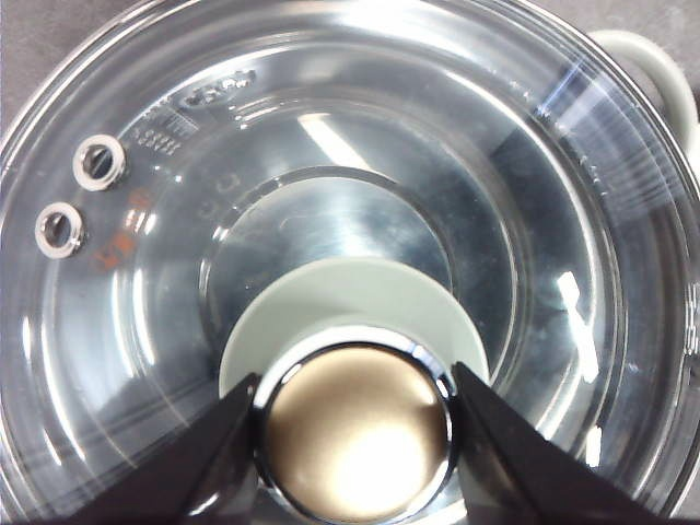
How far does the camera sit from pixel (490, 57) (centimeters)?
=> 16.4
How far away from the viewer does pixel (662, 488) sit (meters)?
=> 0.171
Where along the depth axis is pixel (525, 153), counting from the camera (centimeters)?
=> 20.3
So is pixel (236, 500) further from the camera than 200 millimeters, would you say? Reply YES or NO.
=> NO
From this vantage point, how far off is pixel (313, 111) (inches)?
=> 8.9
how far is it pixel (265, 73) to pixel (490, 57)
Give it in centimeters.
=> 7.9
